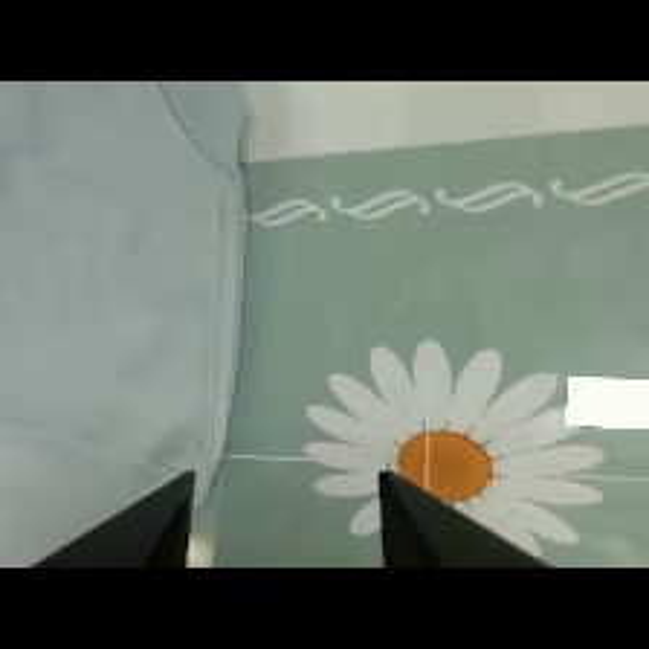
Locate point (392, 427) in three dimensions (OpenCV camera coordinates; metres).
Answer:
(0.046, 0.027, 0.276)

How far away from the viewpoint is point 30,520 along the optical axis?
38.0 centimetres

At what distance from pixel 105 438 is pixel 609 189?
24.2 cm

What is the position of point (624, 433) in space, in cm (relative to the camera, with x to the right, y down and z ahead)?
(12.7, 2.6, 24.8)

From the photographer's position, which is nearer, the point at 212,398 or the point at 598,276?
the point at 598,276

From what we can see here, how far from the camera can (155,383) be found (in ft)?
0.983

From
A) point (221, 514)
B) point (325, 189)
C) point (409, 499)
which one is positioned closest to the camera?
point (409, 499)

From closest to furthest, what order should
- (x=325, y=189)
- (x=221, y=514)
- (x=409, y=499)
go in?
1. (x=409, y=499)
2. (x=325, y=189)
3. (x=221, y=514)

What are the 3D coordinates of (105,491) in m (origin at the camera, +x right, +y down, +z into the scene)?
(-0.093, 0.068, 0.349)

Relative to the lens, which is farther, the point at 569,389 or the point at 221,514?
the point at 221,514

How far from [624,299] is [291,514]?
0.175 meters

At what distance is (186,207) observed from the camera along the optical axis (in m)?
0.249

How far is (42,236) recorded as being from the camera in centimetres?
27.3

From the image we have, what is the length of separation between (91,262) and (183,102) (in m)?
0.080

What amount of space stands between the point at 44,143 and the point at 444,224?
0.493ft

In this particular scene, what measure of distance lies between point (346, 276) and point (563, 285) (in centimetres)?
7.5

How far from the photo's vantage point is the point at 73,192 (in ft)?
0.846

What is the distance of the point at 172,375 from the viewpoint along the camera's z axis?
0.294 m

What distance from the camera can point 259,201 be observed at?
9.45 inches

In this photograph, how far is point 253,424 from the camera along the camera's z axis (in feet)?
0.975

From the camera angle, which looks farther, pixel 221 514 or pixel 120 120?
pixel 221 514

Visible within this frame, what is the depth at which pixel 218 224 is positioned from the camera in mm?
249

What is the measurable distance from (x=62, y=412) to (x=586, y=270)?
0.240m
